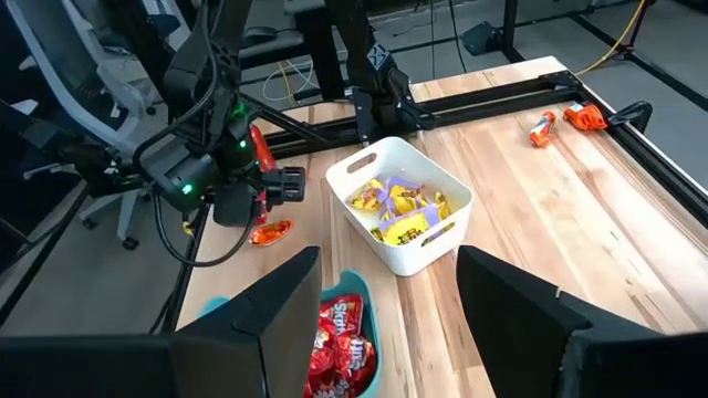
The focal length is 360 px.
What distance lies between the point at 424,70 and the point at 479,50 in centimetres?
43.1

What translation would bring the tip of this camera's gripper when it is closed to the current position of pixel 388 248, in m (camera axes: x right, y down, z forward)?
(0.025, 0.044, 0.345)

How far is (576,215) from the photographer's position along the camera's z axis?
51.3 cm

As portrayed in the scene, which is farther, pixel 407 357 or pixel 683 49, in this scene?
pixel 683 49

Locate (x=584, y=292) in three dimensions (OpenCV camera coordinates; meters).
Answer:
(0.273, 0.114, 0.434)

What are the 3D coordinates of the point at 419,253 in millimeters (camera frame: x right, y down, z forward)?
(77, 71, 468)

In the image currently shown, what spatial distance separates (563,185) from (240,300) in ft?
1.942

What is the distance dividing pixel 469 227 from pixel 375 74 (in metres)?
0.300

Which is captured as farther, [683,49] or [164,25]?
[164,25]

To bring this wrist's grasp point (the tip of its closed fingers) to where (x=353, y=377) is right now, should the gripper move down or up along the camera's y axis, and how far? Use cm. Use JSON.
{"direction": "down", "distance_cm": 15.9}

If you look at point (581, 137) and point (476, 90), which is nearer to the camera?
point (581, 137)

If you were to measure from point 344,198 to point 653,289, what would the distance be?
0.419 metres

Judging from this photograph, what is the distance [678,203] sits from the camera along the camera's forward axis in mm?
495

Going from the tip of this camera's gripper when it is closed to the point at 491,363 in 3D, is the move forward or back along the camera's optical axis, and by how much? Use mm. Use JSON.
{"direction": "back", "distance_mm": 25}

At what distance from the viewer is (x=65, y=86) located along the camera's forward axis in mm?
1400

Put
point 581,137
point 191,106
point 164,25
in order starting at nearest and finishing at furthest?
point 191,106
point 581,137
point 164,25

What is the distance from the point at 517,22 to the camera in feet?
9.482

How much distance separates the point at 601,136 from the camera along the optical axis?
61.5 cm

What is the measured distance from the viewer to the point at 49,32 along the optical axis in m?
1.404

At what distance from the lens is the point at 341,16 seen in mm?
536

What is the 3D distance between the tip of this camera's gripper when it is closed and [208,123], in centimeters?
34.4

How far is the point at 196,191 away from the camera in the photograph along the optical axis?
408mm

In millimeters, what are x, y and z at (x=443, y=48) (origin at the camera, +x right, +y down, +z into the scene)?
(637, -1172, 2773)

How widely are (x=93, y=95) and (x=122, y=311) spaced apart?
3.098 feet

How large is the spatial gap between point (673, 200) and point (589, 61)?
7.563 feet

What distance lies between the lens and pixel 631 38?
2.256 m

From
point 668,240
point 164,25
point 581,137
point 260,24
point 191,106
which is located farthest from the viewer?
point 164,25
